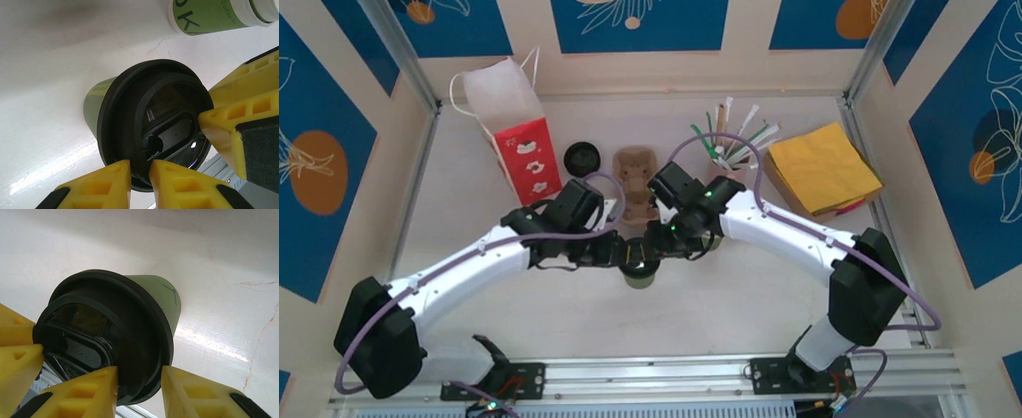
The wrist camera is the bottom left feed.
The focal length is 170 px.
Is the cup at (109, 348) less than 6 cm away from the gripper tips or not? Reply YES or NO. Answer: YES
